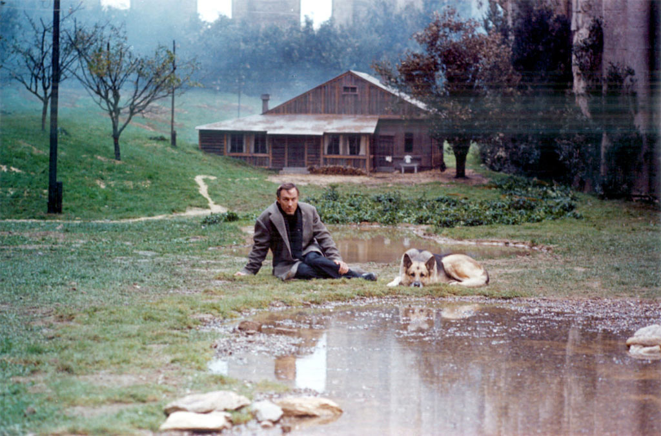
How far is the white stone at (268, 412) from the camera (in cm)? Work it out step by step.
Edges: (250, 410), (283, 411)
True size ≈ 20.9 cm
Apparent size = √((283 - 250)² + (411 - 410)²) = 33 px
Focal length ≈ 660 px
Distance from the camera = focal length × true size / apparent size = 660 × 20.9 / 33 = 418.0 cm
